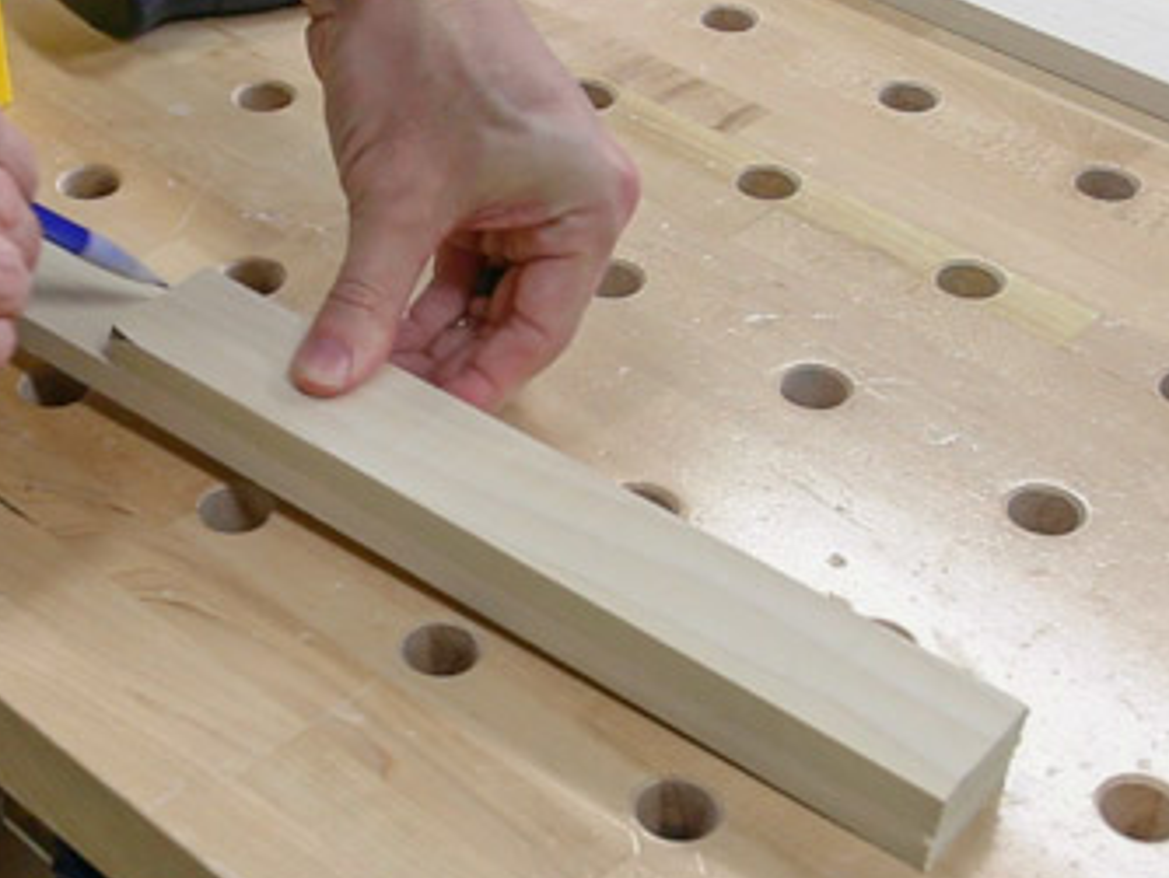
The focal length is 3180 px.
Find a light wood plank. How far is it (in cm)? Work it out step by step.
Pixel: (582, 571)
Edge pixels: (50, 278), (988, 795)
Size in pixels = sqrt((988 - 50)^2 + (795 - 278)^2) = 1071 px
Physical size ≈ 25.6 cm
Distance from the camera = focal length * physical size / size in pixels = 3180 * 25.6 / 1071 = 76.0 cm
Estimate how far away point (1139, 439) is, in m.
0.831
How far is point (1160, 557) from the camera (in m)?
0.799
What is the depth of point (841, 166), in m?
0.920
